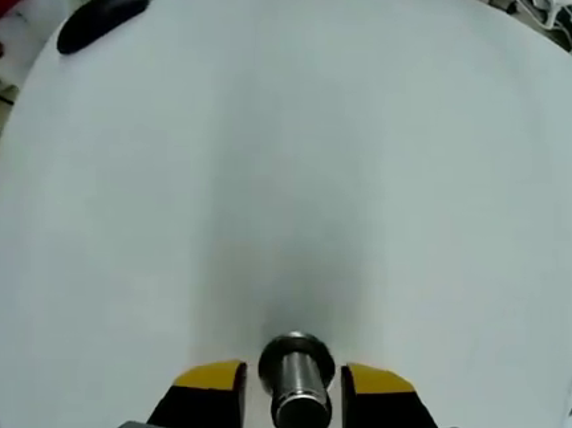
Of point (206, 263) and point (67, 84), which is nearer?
point (206, 263)

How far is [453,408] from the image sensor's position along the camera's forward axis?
0.12 meters

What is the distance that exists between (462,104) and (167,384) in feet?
0.89

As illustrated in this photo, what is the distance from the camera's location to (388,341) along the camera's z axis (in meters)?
0.13

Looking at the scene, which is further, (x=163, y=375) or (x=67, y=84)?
(x=67, y=84)

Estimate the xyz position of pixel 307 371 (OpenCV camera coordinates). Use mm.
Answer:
(8, 59, 93)

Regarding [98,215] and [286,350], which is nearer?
[286,350]

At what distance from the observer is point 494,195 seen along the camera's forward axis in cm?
15.3

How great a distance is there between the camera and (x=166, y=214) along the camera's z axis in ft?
0.49

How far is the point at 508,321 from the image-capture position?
0.13 meters

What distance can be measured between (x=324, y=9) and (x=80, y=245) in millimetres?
258

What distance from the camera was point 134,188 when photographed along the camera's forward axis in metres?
0.15

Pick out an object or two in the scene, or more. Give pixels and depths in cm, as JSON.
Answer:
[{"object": "large bolt", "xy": [299, 404], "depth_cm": 6.8}, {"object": "white table", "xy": [378, 159], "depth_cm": 15.7}]

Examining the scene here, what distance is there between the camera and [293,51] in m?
0.18

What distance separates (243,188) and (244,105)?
5.6cm

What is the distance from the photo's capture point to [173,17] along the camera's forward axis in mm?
195

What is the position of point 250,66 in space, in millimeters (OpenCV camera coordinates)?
(-24, -102, 175)

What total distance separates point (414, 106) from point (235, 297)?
16.5 cm
